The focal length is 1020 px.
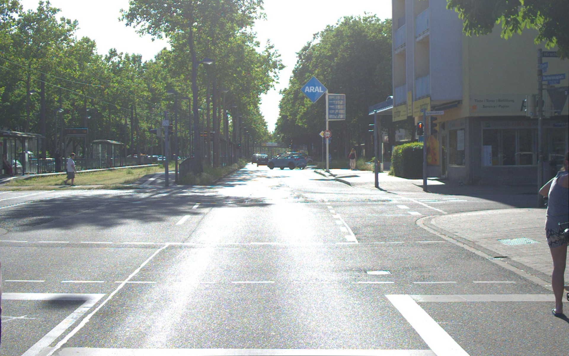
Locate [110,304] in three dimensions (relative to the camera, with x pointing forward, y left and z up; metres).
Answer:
(10.23, 1.74, -1.30)

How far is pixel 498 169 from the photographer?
45.8 metres

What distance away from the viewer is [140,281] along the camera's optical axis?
12.1 metres

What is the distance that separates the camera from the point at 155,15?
5537 cm

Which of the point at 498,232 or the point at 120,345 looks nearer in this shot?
the point at 120,345

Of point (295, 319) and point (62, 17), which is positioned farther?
point (62, 17)

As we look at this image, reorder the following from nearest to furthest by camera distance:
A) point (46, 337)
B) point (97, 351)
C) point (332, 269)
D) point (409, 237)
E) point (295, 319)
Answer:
point (97, 351)
point (46, 337)
point (295, 319)
point (332, 269)
point (409, 237)

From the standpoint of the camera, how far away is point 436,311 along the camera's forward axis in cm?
992

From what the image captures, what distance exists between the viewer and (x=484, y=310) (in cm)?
1006

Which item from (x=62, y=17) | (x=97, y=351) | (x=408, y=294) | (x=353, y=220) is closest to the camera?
(x=97, y=351)

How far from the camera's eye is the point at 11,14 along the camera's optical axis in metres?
57.0

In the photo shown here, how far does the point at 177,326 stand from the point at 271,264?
5.09 meters

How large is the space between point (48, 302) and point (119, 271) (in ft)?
9.15

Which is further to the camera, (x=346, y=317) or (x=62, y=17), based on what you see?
(x=62, y=17)

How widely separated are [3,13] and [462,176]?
24.1 metres

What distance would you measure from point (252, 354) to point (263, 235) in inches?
437

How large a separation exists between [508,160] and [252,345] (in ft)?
130

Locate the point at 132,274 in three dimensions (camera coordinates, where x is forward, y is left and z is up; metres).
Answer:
(12.82, 1.89, -1.25)

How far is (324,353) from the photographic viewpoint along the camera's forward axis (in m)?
7.86

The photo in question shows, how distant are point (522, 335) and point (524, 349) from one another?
0.60m

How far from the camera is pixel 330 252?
16.0m

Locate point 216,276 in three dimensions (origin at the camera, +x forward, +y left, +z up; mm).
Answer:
(12627, 826, -1262)

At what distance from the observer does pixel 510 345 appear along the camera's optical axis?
322 inches
